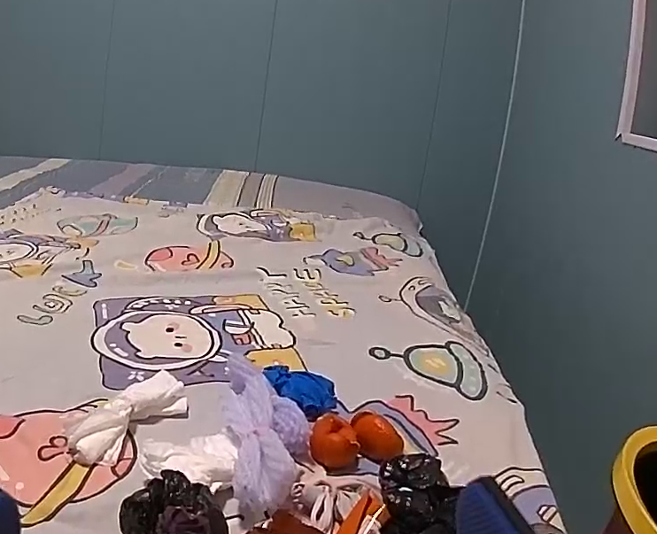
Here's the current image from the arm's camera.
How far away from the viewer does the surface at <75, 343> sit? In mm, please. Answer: 631 mm
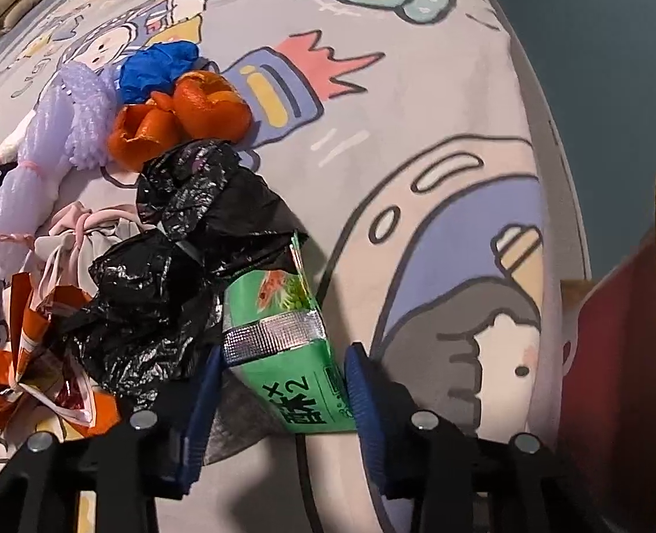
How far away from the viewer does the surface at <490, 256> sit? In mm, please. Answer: 153 mm
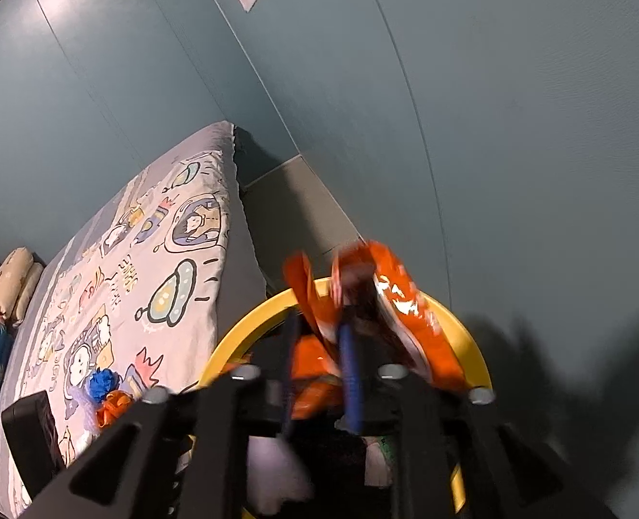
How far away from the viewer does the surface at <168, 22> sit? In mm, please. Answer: 1015 mm
